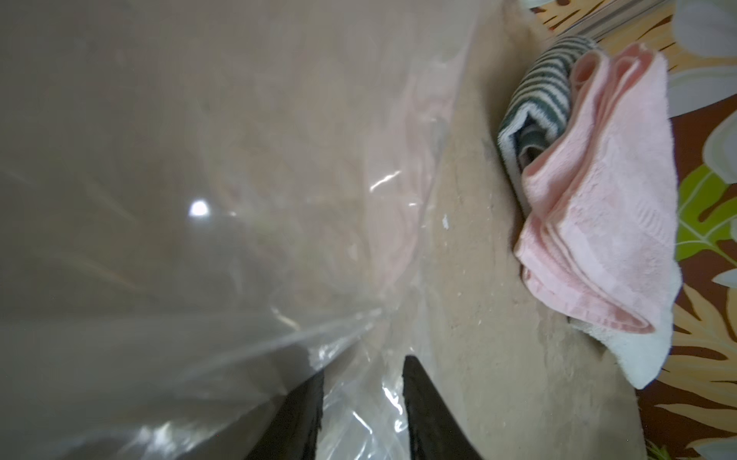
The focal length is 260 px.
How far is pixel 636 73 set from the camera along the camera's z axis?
0.594 ft

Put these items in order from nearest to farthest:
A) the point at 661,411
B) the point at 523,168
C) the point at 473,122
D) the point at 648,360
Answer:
the point at 473,122
the point at 523,168
the point at 648,360
the point at 661,411

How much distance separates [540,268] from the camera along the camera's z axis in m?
0.19

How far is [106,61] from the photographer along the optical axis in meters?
0.06

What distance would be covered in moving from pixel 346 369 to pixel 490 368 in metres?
0.10

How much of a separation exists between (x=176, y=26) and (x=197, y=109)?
2.3 cm

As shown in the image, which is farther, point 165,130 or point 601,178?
point 601,178

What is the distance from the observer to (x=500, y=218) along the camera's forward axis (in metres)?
0.17

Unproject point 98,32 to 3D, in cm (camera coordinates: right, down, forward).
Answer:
(-6.7, -4.5, 6.4)

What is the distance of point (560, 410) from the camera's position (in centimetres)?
20.1

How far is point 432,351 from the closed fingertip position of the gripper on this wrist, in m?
0.04

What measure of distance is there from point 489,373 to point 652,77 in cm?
22.5

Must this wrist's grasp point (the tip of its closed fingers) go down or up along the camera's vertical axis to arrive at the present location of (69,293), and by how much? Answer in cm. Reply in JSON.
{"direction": "up", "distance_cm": 3.6}

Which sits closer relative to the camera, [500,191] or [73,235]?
[73,235]

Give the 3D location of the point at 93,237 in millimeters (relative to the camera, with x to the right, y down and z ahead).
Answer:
(-64, 3, 60)

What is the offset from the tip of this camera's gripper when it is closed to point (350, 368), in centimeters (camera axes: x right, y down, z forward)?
(-0.6, 0.1, 0.4)

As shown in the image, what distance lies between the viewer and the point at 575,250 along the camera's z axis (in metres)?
0.17

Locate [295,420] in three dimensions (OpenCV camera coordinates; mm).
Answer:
(-18, 47, 66)

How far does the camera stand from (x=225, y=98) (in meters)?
0.08

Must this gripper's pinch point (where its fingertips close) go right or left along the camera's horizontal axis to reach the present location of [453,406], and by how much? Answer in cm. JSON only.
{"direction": "right", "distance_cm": 4.3}

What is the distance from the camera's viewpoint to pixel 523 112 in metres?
0.18

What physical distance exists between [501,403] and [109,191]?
19.9 centimetres

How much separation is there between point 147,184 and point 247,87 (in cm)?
4.0

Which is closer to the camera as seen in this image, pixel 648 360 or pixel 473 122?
pixel 473 122

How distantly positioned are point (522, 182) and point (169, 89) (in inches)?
7.69

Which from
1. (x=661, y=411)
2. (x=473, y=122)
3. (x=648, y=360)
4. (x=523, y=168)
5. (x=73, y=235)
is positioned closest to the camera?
(x=73, y=235)

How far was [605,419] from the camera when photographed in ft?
0.87
